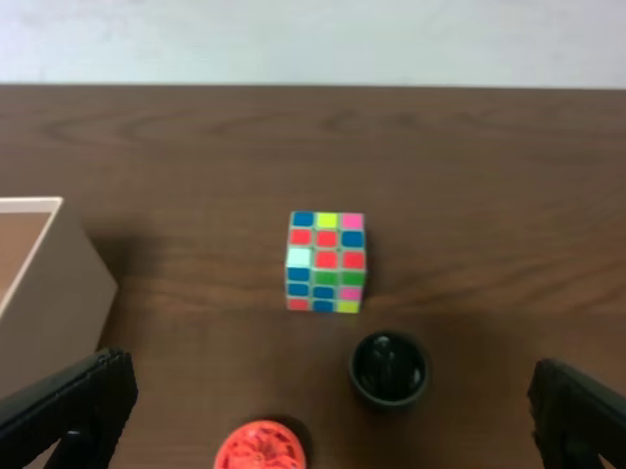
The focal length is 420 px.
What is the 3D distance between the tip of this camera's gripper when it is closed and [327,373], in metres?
0.214

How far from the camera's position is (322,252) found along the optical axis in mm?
299

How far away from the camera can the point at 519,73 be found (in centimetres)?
53.7

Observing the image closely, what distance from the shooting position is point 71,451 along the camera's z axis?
8.1cm

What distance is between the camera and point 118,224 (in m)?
0.400

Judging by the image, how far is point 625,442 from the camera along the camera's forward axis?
0.064 meters

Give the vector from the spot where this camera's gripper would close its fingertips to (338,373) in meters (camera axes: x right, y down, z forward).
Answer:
(0.015, 0.064, 0.204)

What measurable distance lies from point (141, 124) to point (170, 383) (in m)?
0.331

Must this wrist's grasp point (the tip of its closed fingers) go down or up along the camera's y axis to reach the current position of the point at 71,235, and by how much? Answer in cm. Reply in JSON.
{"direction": "up", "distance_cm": 3.4}

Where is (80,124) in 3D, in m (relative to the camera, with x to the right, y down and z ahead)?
(-0.276, -0.131, 0.510)

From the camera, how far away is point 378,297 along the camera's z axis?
0.339 m

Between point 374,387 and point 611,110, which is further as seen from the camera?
point 611,110

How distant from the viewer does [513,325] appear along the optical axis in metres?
0.319

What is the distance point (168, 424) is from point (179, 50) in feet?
1.444

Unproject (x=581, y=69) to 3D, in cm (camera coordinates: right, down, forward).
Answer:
(34.8, -21.4, 53.0)

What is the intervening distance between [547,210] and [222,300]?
0.315m

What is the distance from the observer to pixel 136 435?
27.5 centimetres

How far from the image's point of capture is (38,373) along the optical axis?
246mm

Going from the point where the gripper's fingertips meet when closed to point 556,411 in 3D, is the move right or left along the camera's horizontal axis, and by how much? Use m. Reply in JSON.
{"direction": "right", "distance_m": 0.046}

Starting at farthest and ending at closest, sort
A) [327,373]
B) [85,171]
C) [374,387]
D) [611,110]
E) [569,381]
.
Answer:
[611,110] > [85,171] > [327,373] > [374,387] > [569,381]

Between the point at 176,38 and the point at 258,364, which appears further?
the point at 176,38

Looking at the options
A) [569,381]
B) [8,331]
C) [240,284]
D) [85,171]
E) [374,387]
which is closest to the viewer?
[569,381]

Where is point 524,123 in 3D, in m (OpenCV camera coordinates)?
(0.256, -0.135, 0.498)

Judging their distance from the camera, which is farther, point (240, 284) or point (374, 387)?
point (240, 284)

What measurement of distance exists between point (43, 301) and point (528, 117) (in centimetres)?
52.6

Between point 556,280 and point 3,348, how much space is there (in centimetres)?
38.2

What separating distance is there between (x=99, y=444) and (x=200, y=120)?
1.542ft
